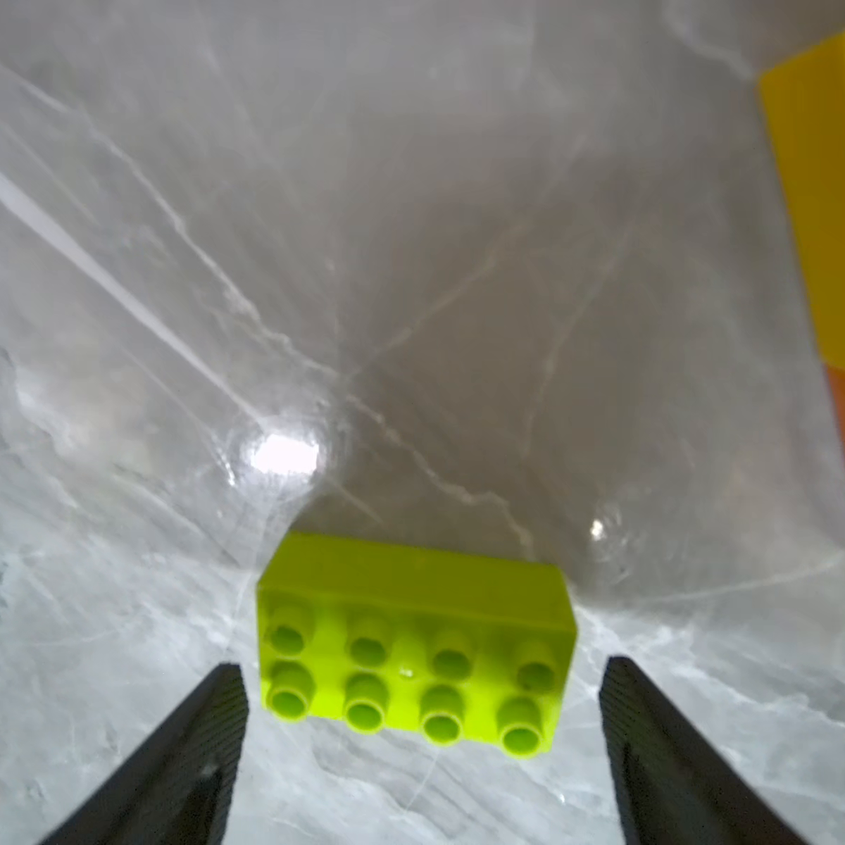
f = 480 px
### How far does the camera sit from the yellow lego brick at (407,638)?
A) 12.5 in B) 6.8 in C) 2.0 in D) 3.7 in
D

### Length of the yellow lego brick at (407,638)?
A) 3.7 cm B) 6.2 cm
B

